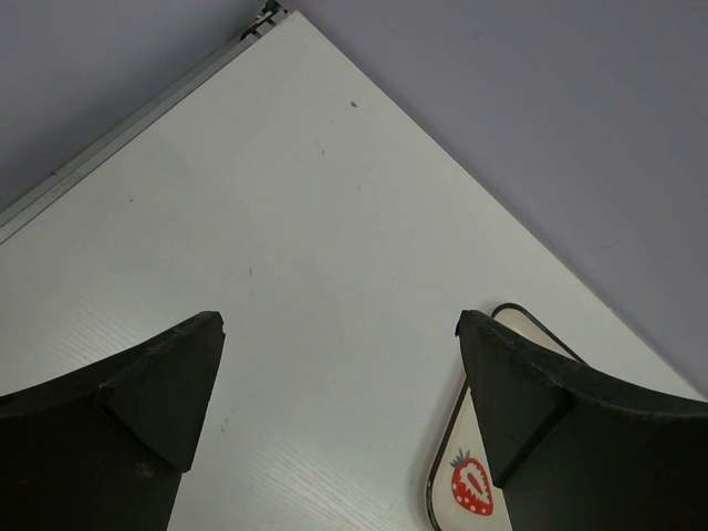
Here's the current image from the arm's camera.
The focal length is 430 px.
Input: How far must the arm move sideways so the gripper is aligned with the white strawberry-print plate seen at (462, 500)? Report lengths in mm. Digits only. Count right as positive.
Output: 107
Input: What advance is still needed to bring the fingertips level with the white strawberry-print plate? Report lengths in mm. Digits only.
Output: 7
